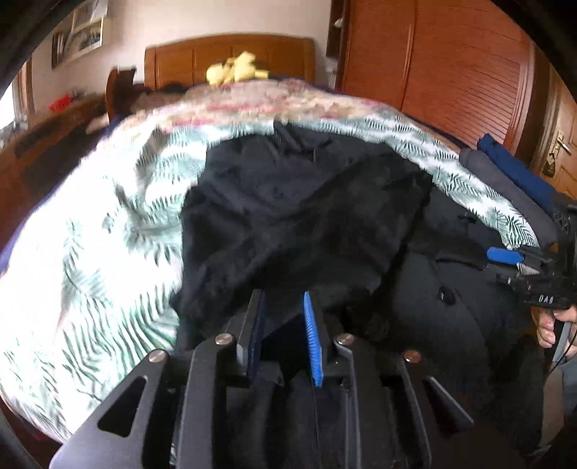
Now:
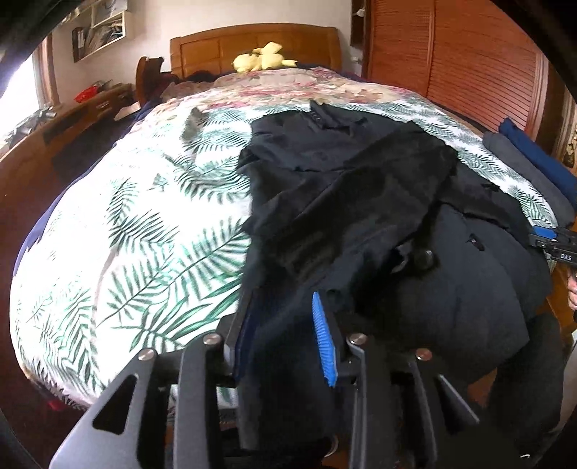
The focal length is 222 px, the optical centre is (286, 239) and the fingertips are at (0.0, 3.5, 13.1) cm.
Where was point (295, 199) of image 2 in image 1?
[230, 262]
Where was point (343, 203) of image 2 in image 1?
[290, 262]
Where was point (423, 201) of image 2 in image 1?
[389, 251]
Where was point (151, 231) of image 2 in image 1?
[96, 288]
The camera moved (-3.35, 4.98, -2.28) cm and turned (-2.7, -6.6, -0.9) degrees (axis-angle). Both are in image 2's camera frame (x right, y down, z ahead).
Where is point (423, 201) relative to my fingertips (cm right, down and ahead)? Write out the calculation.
Same point in image 1: (389, 251)
Lens distortion: too large to triangulate
Depth ≈ 20.6 cm
Right of the camera ≈ 15.0 cm
Down from the camera ≈ -4.2 cm
Offset = (right, down, depth) - fingertips = (15.0, -4.2, 20.6) - (0.0, 3.5, 13.1) = (15.0, -7.7, 7.5) cm
Between the fingers? no
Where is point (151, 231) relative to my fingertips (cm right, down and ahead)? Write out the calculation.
Same point in image 1: (96, 288)
Lens distortion: too large to triangulate
Depth ≈ 21.7 cm
Right of the camera ≈ -15.2 cm
Down from the camera ≈ -1.0 cm
Offset = (right, down, depth) - fingertips = (-15.2, -1.0, 21.7) - (0.0, 3.5, 13.1) = (-15.2, -4.5, 8.6) cm
Between the fingers? no
